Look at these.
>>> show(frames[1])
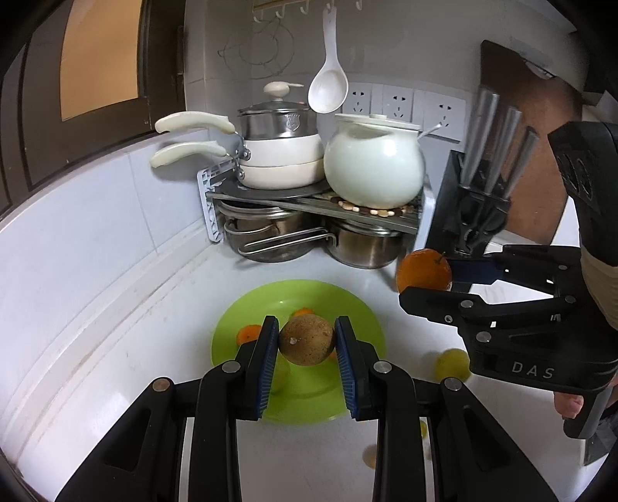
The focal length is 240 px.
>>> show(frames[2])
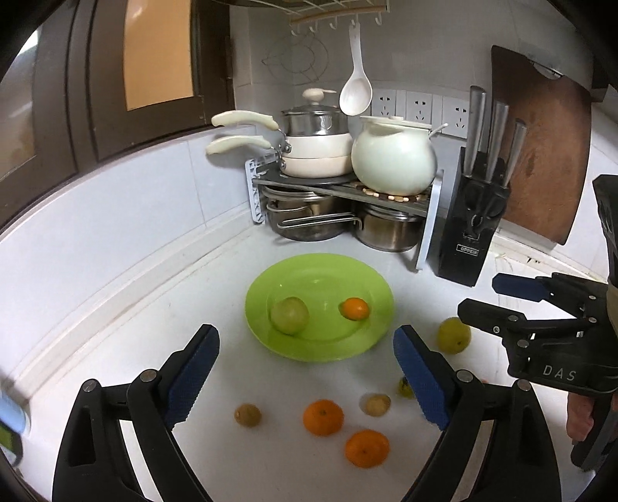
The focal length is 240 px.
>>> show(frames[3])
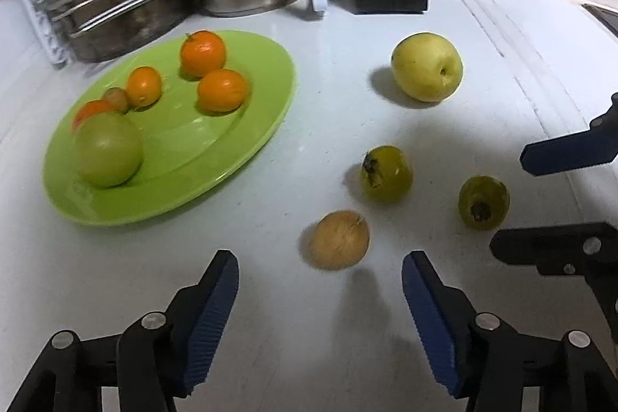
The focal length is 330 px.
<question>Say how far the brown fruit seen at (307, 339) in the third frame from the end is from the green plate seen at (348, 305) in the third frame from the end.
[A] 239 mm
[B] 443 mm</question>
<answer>A</answer>
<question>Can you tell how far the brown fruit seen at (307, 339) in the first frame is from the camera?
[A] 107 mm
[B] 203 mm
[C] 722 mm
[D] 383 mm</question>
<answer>A</answer>
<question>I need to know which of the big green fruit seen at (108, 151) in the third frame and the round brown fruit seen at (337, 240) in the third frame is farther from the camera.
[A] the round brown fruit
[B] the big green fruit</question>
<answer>B</answer>
